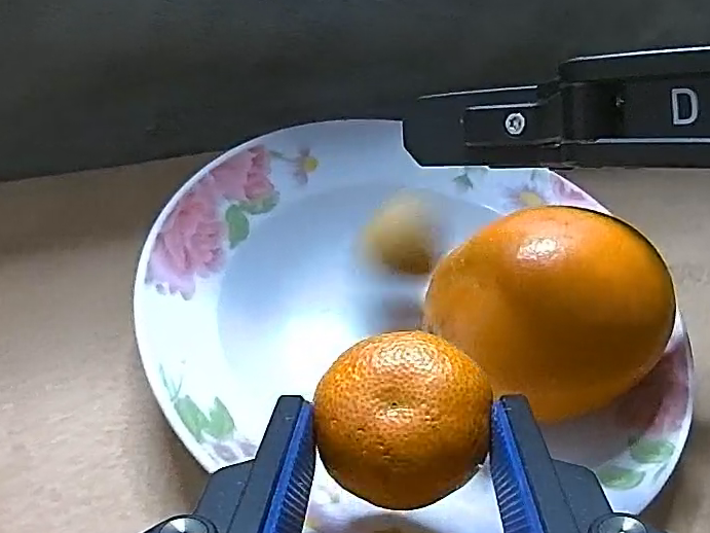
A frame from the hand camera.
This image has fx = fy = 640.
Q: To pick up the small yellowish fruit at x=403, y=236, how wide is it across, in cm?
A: I'd put it at 2.7 centimetres.
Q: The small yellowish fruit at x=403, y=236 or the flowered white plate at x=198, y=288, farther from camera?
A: The farther one is the small yellowish fruit.
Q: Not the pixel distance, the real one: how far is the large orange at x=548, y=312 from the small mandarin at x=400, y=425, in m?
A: It's about 0.065 metres.
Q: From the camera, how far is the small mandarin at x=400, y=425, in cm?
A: 11.0 centimetres from the camera.
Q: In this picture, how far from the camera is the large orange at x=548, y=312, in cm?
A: Looks like 16.1 centimetres.
